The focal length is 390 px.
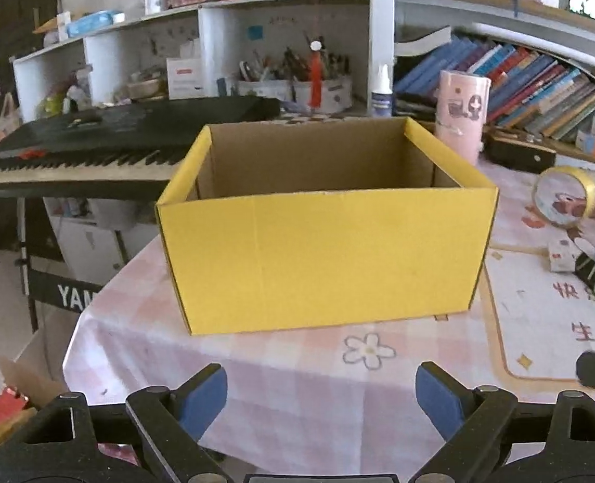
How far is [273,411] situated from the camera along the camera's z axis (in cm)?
30.0

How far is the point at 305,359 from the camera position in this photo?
27.5 cm

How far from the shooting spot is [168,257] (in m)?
0.258

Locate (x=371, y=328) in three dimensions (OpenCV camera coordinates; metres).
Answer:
(0.058, 0.069, 0.299)

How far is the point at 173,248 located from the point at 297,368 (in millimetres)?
121

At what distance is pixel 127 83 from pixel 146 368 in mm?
1010

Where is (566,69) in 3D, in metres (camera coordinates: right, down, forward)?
(0.548, -0.378, 0.611)

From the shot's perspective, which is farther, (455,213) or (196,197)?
(196,197)

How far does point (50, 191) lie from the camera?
2.183ft

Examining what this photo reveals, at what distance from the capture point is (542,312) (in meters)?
0.300

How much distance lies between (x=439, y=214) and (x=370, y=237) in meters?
0.051

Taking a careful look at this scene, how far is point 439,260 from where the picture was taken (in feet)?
0.903

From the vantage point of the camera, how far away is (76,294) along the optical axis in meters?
0.994

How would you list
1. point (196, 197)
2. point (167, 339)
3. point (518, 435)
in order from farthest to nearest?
1. point (196, 197)
2. point (167, 339)
3. point (518, 435)

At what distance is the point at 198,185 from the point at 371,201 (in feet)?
0.575

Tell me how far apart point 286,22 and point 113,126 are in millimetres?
524

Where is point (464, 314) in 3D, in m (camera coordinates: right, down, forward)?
(0.142, 0.061, 0.305)

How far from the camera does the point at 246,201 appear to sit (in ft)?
0.790

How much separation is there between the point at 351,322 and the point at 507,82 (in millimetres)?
676

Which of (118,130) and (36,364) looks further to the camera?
(36,364)

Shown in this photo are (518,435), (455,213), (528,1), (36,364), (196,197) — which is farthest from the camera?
(36,364)

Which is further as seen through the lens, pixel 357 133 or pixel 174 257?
pixel 357 133

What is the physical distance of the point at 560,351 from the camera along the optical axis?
0.259m
